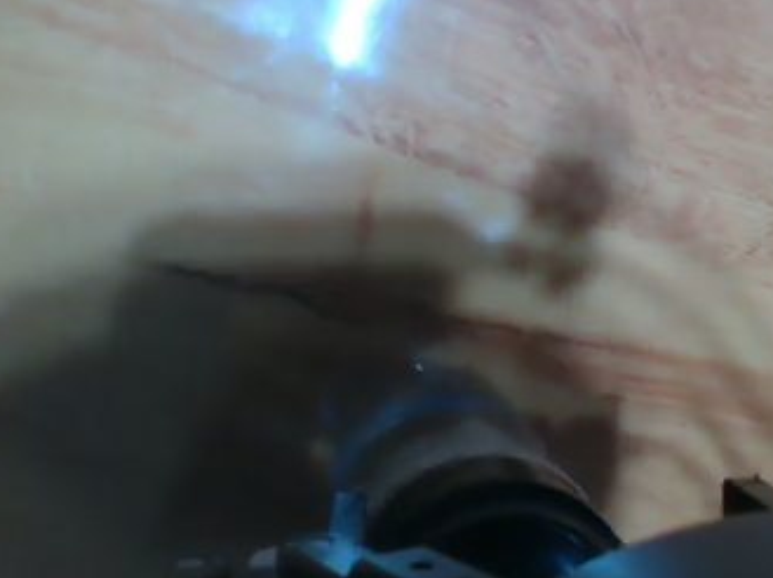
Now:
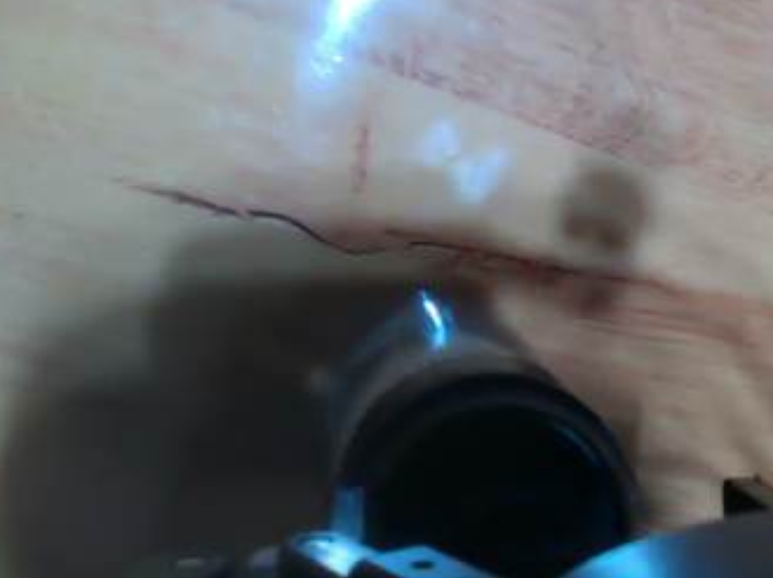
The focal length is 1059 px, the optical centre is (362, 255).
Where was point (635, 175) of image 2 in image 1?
[631, 249]
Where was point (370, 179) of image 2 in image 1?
[369, 253]
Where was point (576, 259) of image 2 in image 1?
[572, 329]
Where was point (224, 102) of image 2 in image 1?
[230, 181]
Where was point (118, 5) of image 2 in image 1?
[126, 88]
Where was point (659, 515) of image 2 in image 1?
hidden
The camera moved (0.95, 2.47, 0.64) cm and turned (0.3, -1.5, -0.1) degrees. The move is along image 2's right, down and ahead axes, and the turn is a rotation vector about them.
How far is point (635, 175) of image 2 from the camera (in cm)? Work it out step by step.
Match in image 1: (631, 249)
Lens distortion: small
With the camera's turn undone = (631, 249) rotated by (-0.3, 1.5, 0.1) degrees = (661, 255)
Parallax in y = 255 - 175 = 80 px
Pixels from centre = 255 - 255 = 0 px
Depth = (focal length * move down - pixels from centre * move ahead) / parallax = (1059 * 2.47 - 0 * 0.64) / 80 = (2615.73 - 0) / 80 = 2615.73 / 80 = 32.7 cm
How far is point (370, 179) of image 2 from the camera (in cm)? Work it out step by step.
Match in image 1: (369, 253)
Lens distortion: small
With the camera's turn undone = (369, 253) rotated by (-0.3, 1.5, 0.1) degrees = (397, 259)
Parallax in y = 259 - 179 = 80 px
Pixels from centre = 259 - 255 = 4 px
Depth = (focal length * move down - pixels from centre * move ahead) / parallax = (1059 * 2.47 - 4 * 0.64) / 80 = (2615.73 - 2.56) / 80 = 2613.17 / 80 = 32.7 cm
